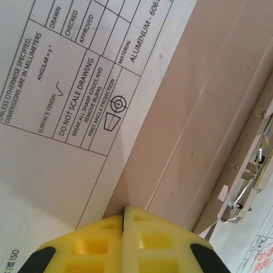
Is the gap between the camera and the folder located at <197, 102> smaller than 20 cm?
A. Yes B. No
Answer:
A
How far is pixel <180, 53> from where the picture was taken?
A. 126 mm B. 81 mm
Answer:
B
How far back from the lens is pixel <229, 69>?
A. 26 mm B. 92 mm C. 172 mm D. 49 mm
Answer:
B
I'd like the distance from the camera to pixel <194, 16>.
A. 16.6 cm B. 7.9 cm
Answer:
B
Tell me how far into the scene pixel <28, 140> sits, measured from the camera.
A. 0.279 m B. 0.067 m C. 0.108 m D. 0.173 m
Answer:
B
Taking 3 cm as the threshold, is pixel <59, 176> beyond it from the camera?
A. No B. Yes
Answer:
B
